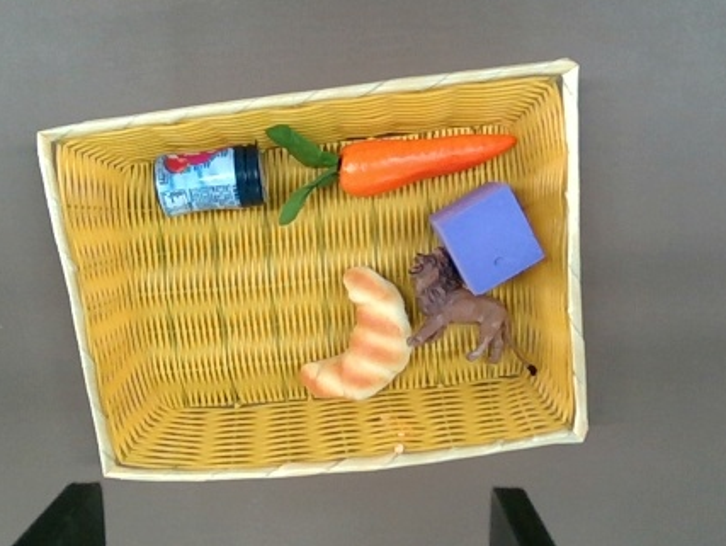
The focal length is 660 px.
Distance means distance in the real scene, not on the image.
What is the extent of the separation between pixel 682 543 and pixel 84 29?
68.4 cm

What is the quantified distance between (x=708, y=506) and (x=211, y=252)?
49.9 cm

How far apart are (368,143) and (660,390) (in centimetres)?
33.5

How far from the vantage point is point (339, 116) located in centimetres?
48.4

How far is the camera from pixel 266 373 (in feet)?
1.861

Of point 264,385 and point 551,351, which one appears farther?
point 264,385

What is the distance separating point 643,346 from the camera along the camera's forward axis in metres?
0.572

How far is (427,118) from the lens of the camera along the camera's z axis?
503 mm

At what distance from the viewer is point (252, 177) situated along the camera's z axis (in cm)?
48.9

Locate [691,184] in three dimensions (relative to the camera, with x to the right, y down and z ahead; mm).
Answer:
(270, -73, 544)

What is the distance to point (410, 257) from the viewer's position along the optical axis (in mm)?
547

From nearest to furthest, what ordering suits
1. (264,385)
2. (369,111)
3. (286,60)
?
(369,111) → (286,60) → (264,385)

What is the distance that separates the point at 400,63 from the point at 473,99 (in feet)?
0.237

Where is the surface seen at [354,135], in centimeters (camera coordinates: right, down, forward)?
(-0.7, -10.9, 51.7)

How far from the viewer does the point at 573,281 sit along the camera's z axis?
1.602ft

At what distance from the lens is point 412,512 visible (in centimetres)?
60.0

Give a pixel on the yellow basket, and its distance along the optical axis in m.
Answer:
(192, 329), 0.558 m

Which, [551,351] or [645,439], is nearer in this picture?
[551,351]
